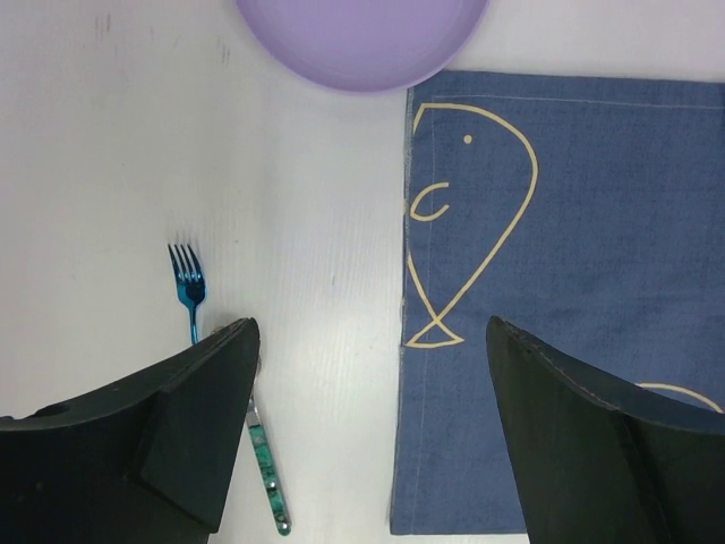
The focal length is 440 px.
Looking through the camera, point x=427, y=71 is about 34 cm away.
The distance separating point x=658, y=150 and point x=11, y=371 is roughly 58 cm.
Point x=331, y=159 is at a depth of 36 cm.
